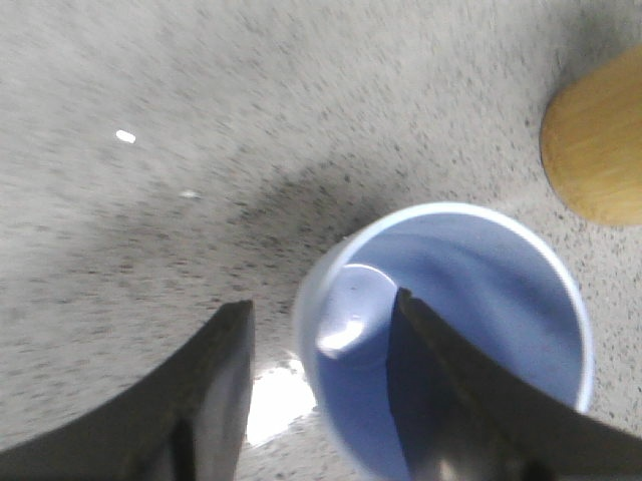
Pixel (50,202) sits 0.21 meters from the camera.
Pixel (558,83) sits 0.26 meters from the camera.
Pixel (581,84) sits 0.24 meters from the camera.
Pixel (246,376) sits 0.11 meters from the camera.
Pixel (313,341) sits 0.12 meters from the camera.
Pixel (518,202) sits 0.25 meters from the camera.
